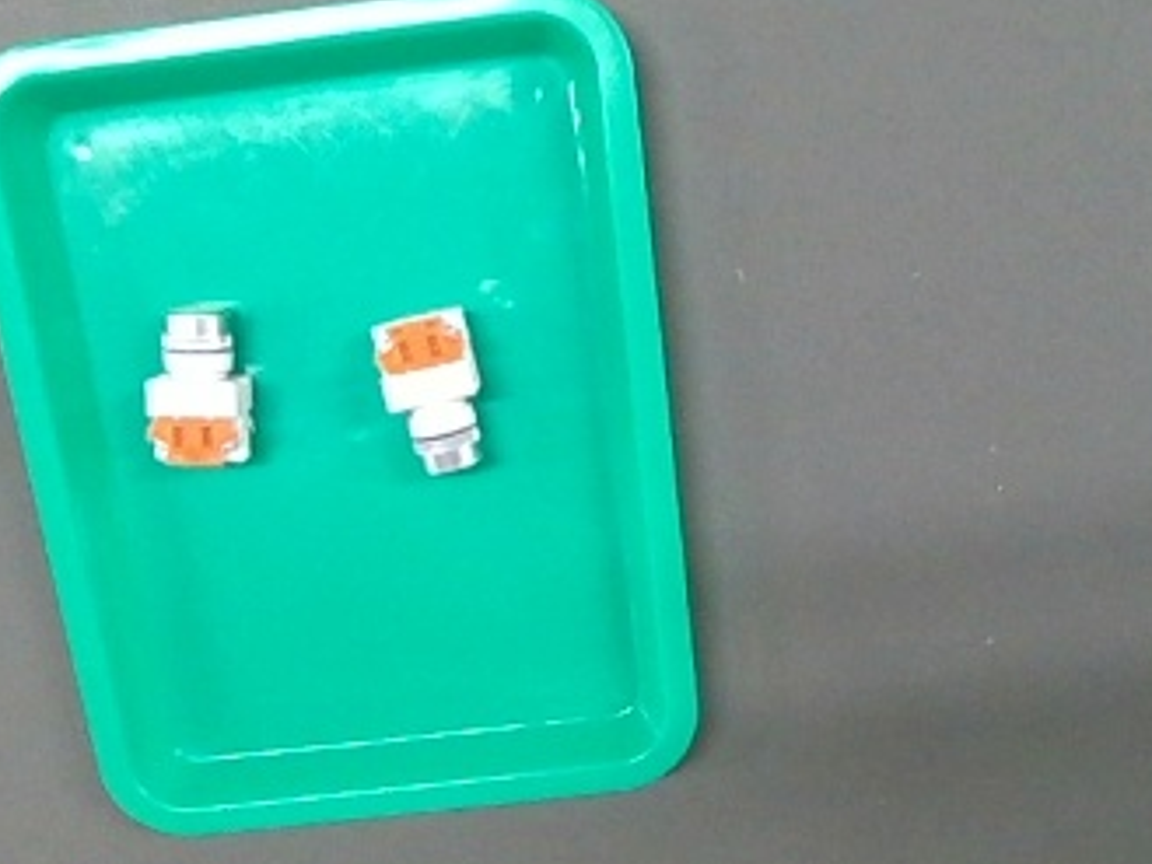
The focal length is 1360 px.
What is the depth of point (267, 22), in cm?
51.9
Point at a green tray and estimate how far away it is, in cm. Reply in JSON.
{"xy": [320, 631], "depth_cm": 60.5}
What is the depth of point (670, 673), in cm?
58.4
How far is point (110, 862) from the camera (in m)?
0.638
